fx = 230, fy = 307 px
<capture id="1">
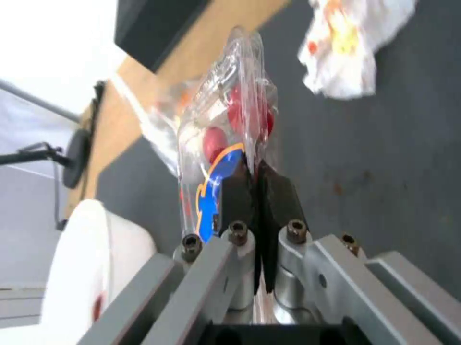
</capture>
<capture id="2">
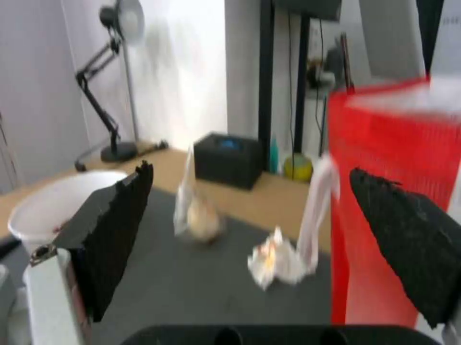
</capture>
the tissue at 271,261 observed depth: 0.46m
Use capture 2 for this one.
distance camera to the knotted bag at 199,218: 0.51m
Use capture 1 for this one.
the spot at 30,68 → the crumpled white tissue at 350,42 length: 0.87m
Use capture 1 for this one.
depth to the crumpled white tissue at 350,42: 0.22m
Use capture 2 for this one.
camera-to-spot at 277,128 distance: 1.37m
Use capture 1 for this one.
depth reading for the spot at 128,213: 0.46m
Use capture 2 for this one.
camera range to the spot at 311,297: 0.42m
